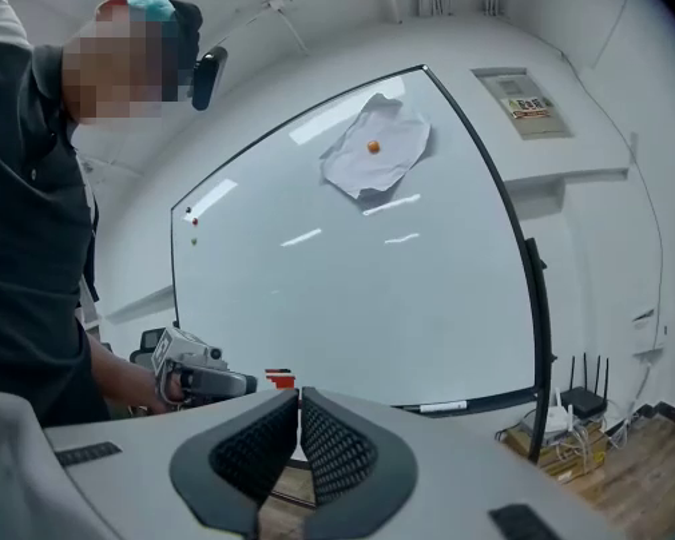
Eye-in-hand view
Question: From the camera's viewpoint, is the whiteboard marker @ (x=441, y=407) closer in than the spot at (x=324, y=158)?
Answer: Yes

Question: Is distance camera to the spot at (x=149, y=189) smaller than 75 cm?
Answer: No

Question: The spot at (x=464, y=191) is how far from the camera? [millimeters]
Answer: About 429 mm

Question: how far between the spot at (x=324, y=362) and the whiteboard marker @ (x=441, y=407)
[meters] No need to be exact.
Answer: About 0.30 m

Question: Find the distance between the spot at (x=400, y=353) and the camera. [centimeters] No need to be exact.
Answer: About 44 cm

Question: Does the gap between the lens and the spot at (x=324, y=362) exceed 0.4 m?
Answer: Yes

